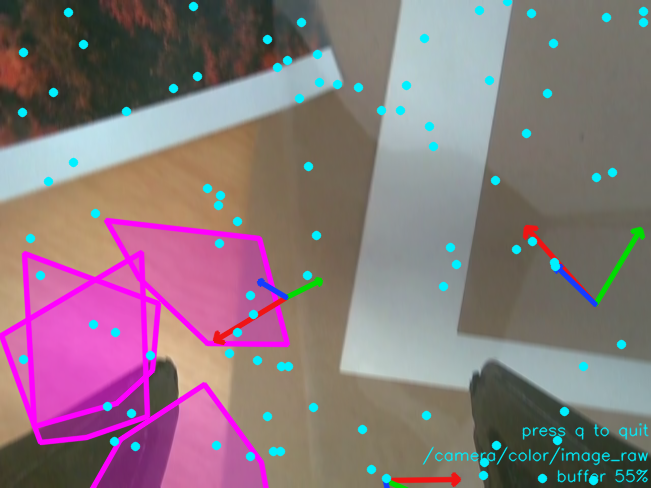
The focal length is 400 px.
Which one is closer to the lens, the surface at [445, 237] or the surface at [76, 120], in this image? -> surface at [76, 120]
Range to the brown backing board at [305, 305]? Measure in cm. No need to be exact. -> 18
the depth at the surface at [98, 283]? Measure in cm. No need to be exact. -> 18
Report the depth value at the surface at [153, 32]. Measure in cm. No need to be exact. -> 16
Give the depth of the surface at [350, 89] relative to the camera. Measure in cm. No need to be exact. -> 18
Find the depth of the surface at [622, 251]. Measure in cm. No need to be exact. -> 19
